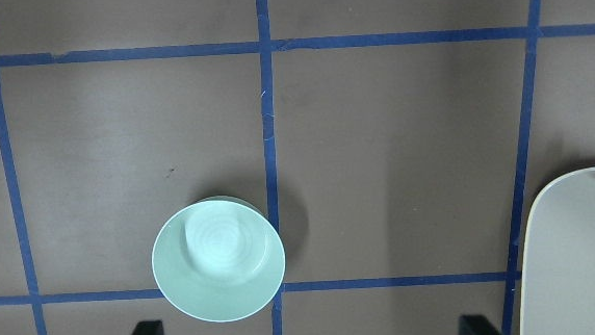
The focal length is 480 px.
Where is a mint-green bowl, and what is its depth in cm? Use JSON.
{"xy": [218, 253], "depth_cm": 47.5}
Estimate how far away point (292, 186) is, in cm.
45.9
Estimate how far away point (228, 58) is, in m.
0.43
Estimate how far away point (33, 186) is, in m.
0.46
